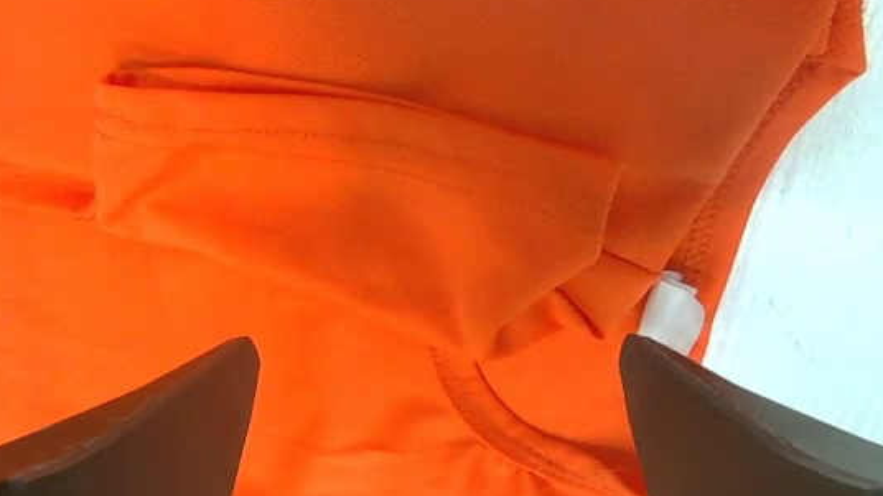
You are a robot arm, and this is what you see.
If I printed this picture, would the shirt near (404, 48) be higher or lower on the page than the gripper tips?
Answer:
higher
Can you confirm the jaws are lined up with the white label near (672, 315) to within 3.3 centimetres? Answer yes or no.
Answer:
no
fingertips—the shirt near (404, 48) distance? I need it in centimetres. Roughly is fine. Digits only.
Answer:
8
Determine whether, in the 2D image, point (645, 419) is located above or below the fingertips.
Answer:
below
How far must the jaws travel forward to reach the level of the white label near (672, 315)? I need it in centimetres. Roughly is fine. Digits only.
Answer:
3
